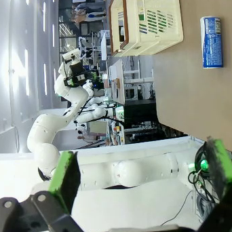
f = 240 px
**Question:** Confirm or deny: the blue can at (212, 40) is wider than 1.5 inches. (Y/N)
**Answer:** Y

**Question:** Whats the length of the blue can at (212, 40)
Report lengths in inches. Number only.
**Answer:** 5.2

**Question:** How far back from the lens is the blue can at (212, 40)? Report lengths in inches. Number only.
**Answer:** 23.4

